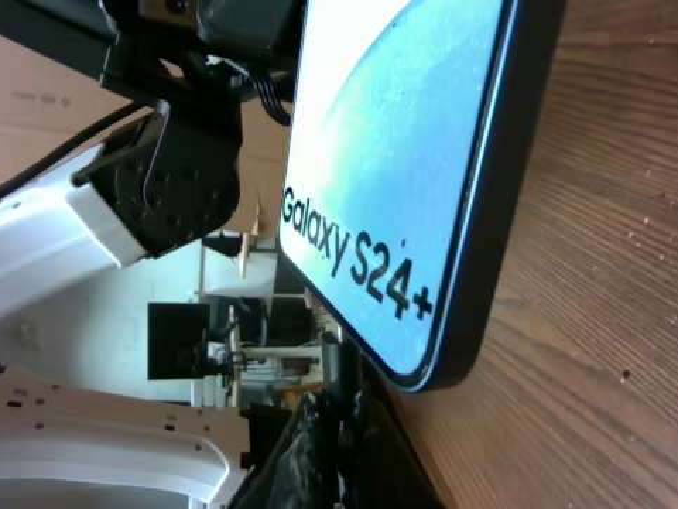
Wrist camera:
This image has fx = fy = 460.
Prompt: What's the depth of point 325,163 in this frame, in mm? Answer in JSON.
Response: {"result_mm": 92}

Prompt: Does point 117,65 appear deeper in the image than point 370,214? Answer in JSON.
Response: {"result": true}

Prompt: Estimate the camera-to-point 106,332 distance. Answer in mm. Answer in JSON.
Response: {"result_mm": 4599}

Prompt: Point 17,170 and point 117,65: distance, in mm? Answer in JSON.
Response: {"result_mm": 810}

